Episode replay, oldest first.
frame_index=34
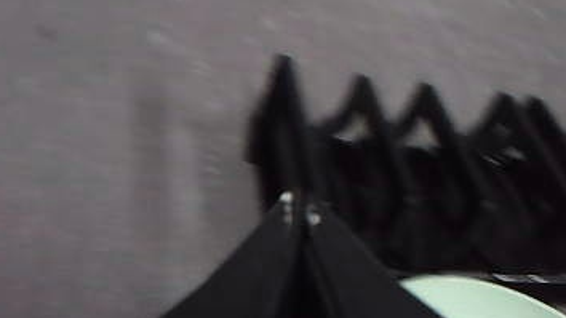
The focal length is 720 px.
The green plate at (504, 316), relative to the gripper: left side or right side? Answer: Right.
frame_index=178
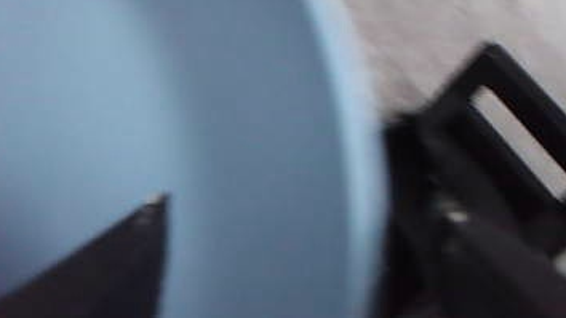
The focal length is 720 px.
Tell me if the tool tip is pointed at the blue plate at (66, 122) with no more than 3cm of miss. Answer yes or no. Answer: No.
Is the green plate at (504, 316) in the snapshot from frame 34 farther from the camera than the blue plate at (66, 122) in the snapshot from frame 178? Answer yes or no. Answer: Yes.
